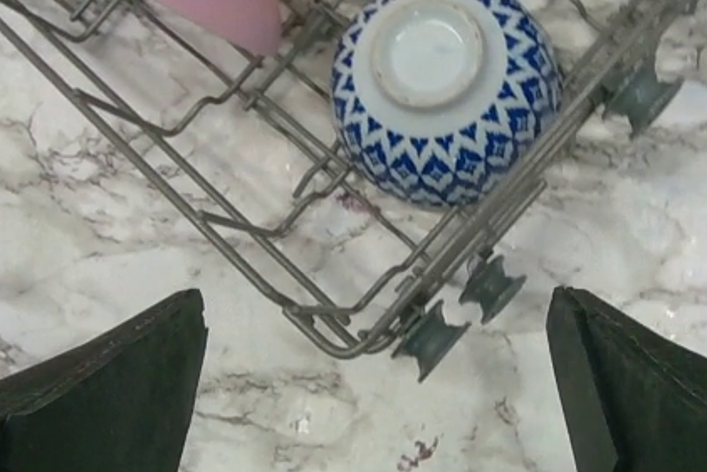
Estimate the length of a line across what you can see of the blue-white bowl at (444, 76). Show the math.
Actual size ≈ 10.5 cm
Opposite edges: (358, 167), (520, 5)
Apparent size = √((520 − 358)² + (167 − 5)²) = 229 px
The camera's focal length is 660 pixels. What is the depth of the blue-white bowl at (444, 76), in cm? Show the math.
Distance from the camera = focal length × actual size / apparent size = 660 × 10.5 / 229 = 30.3 cm
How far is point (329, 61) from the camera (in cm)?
36.6
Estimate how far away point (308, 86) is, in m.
0.37
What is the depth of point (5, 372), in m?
0.39
